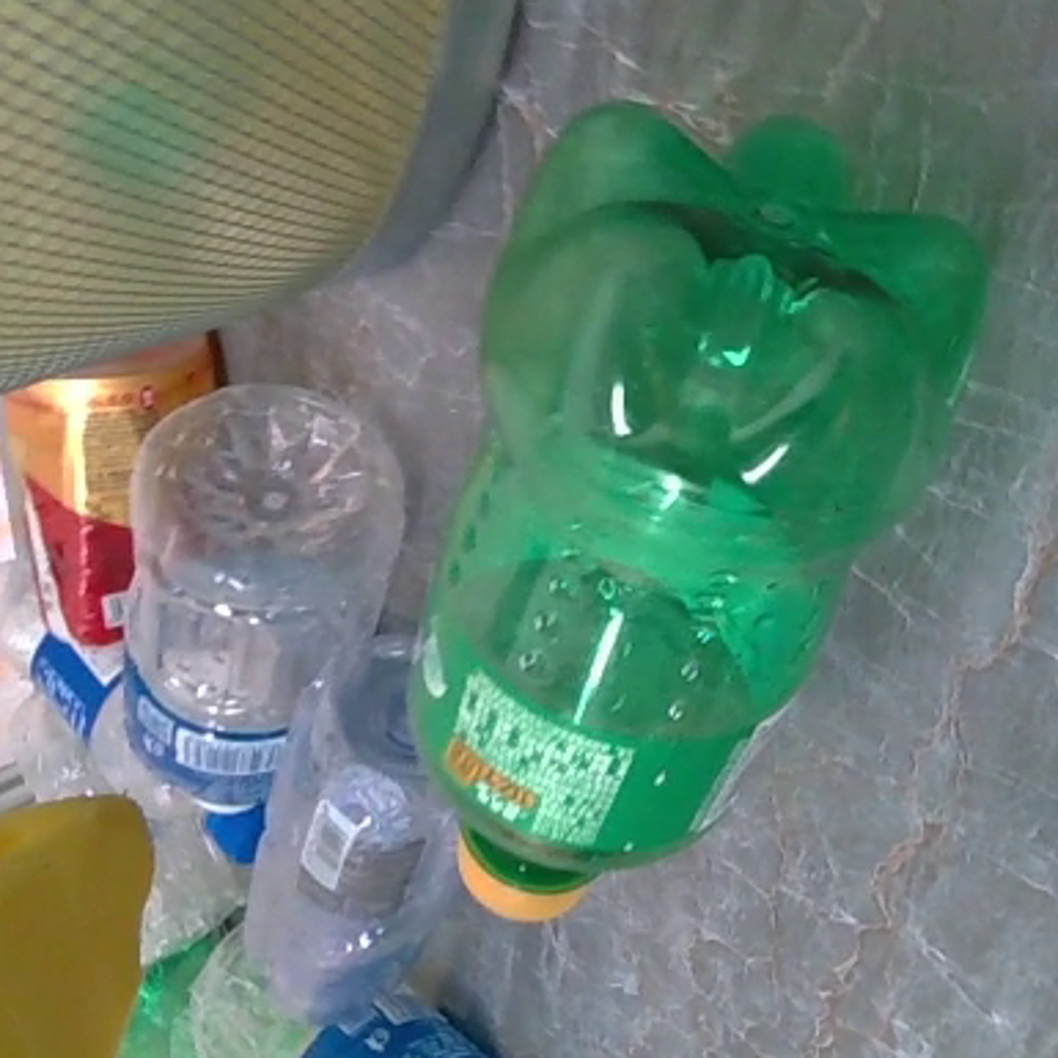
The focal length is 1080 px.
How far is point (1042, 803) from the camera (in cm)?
16.6
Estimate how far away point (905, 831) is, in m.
0.189
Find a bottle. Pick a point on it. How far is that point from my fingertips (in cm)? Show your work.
Where the fingertips would meet: at (661, 851), depth ≈ 9.3 cm
Bottle: at (688, 518), depth ≈ 11.9 cm
Forward = object depth - fingertip depth = 11.9 - 9.3 = 2.6 cm
Right of the fingertips ≈ 0.3 cm
Down from the fingertips ≈ -2.7 cm
Total distance = sqrt(forward^2 + right^2 + down^2) = sqrt(2.6^2 + 0.3^2 + (-2.7)^2) = 3.8 cm
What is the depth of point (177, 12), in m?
0.149
